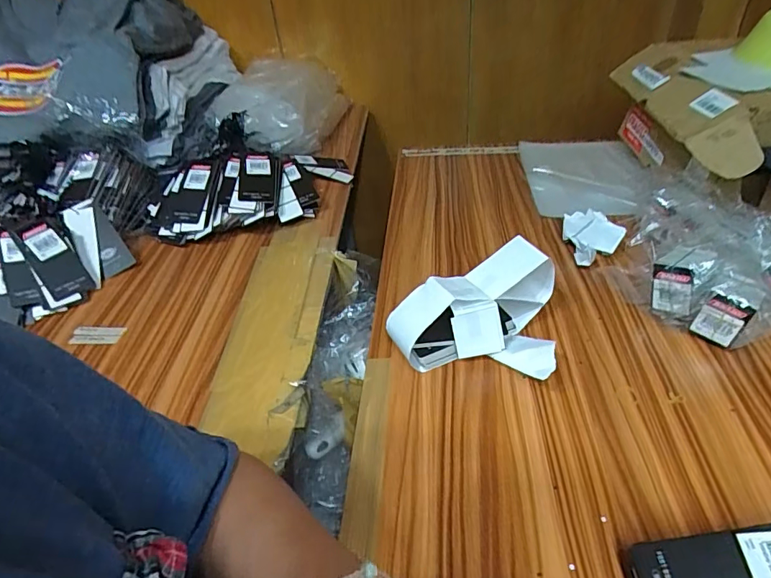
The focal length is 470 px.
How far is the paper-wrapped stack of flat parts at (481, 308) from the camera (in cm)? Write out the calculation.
Edge pixels: (392, 341), (553, 342)
Actual span ~ 16.5 cm
Apparent span = sqrt((553 - 392)**2 + (342 - 341)**2) = 161 px
Depth = focal length * actual span / apparent span = 470 * 16.5 / 161 = 48.2 cm
